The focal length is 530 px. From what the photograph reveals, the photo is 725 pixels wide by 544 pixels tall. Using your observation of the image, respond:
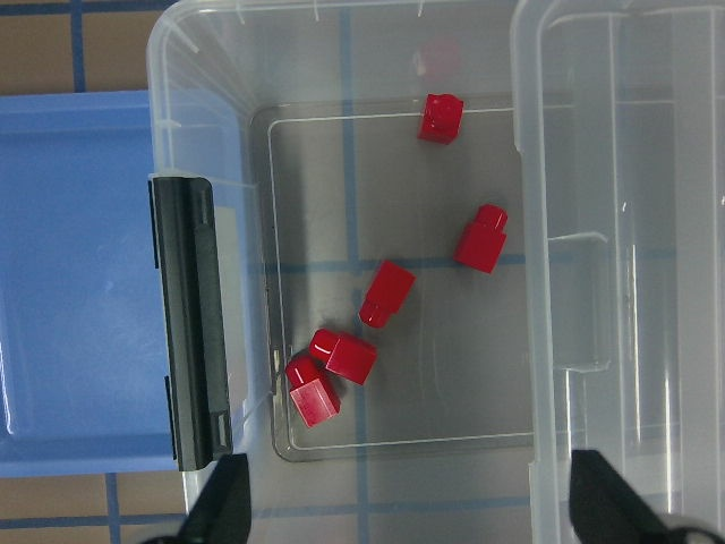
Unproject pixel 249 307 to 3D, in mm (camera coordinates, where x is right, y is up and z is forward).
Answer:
(-99, -29, 449)

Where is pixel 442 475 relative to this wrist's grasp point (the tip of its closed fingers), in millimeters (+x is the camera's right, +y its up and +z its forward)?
(62, -137, 348)

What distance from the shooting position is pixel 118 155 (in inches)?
18.73

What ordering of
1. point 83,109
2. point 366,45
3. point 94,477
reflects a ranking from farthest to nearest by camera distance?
point 94,477 → point 83,109 → point 366,45

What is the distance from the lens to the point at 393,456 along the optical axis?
50.5cm

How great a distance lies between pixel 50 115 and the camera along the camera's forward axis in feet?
1.50

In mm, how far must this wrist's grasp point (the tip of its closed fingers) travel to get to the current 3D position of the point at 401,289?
296

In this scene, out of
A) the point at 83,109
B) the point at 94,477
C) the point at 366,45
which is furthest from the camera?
the point at 94,477

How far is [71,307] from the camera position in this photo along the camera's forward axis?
487 mm

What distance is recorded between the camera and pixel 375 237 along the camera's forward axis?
1.597ft

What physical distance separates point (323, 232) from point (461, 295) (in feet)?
0.47

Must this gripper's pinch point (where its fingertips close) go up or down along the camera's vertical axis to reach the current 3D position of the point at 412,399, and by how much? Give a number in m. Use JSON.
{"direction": "down", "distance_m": 0.062}

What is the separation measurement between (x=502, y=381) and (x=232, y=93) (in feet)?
1.15

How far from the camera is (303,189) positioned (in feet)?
1.58

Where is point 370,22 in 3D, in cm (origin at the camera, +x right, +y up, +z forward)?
(0.3, 15.9, 33.1)

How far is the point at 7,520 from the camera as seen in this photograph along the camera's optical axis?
0.50 meters

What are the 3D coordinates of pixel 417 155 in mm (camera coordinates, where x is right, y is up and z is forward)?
(47, 108, 481)

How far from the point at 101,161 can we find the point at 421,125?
0.951ft

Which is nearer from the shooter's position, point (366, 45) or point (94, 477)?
point (366, 45)

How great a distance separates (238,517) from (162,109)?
0.25 metres

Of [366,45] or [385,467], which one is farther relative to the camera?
[385,467]

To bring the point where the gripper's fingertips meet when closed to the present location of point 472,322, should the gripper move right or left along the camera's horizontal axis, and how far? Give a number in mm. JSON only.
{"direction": "right", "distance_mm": 89}

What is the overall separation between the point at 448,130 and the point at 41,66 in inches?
14.42

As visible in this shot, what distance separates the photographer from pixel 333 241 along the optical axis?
48.6 cm

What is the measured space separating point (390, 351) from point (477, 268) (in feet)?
0.38

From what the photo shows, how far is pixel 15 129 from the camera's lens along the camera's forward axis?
46.8 centimetres

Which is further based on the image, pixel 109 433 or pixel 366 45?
pixel 109 433
